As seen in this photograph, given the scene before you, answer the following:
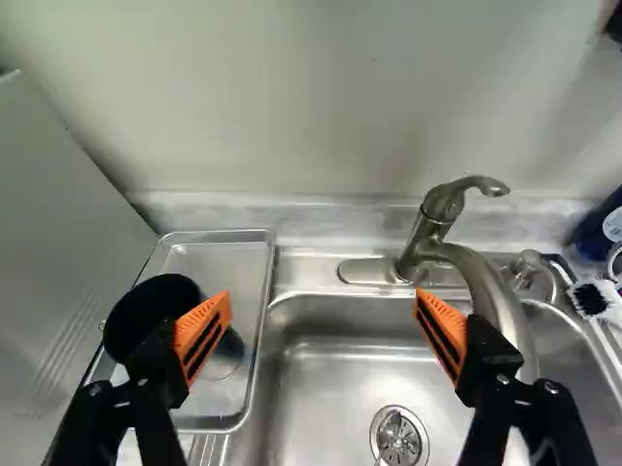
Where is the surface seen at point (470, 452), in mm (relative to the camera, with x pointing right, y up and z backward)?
(52, -73, -78)

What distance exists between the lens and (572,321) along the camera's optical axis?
1.199 feet

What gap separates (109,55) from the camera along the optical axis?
275 mm

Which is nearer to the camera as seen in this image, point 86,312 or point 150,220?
point 86,312

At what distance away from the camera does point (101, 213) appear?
0.332 meters

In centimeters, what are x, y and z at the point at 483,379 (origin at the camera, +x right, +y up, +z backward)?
(7.6, -6.4, -10.6)

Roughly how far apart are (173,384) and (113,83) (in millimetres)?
391

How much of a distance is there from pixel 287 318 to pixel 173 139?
364mm

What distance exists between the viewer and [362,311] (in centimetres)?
44.6

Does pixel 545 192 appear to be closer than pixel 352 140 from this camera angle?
No

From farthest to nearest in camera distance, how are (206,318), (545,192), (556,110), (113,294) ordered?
(545,192) > (113,294) > (556,110) > (206,318)

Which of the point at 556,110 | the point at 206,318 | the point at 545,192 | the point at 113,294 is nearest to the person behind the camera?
the point at 206,318

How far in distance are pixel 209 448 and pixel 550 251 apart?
2.168ft

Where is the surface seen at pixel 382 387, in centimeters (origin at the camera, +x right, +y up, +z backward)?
(13.3, -31.0, -49.3)

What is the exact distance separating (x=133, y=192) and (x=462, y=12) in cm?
56.2

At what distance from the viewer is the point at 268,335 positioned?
16.44 inches

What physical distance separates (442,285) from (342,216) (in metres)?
0.217

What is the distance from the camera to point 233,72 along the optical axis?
0.939 ft

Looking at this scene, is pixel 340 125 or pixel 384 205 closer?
pixel 340 125

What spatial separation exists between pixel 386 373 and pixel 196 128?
585 millimetres

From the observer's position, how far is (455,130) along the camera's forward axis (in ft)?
1.078

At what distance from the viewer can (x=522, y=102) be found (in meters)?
0.295

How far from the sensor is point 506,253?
1.494 ft
